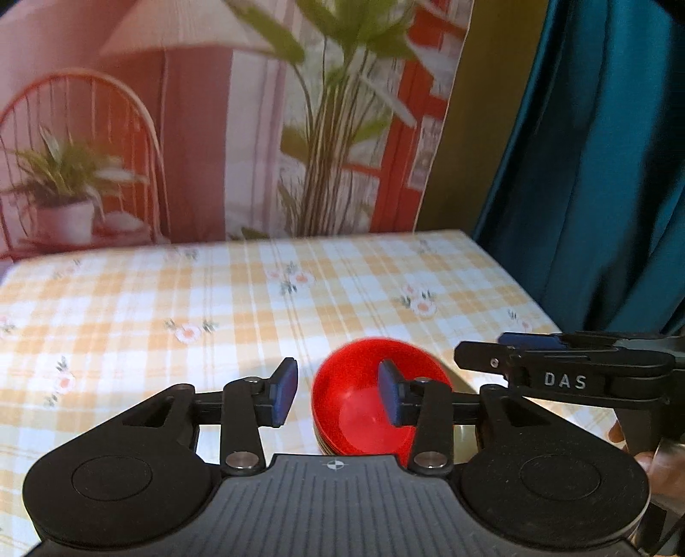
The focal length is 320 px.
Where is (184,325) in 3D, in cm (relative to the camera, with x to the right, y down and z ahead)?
(-16.4, 4.2, 32.2)

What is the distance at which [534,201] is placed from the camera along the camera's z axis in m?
0.493

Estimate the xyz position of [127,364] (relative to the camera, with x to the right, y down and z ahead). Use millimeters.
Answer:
(-202, 76, 259)

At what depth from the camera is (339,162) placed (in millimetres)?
499

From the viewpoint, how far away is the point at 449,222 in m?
0.680

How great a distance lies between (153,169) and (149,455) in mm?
489

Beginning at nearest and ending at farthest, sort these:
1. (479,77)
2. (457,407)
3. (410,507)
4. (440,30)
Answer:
(410,507) < (457,407) < (440,30) < (479,77)

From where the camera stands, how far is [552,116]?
1.483ft

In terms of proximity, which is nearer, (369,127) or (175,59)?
(175,59)

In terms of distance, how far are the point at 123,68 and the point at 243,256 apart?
1.134ft

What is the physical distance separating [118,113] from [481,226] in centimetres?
79.2

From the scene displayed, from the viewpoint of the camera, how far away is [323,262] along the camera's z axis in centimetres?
45.5

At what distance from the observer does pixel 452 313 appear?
0.401 meters

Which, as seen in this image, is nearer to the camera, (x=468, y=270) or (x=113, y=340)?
(x=113, y=340)

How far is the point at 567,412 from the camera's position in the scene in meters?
0.300

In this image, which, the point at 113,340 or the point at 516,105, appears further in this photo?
the point at 516,105

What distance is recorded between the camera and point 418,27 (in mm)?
366

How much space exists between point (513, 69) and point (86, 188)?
0.829m

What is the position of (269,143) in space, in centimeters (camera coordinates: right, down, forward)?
(-10.0, -21.9, 45.1)

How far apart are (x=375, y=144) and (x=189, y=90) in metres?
0.308

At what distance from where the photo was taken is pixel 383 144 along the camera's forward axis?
495 millimetres

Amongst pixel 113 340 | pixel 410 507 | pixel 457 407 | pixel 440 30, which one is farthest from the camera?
pixel 440 30

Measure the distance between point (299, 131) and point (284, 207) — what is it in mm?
134
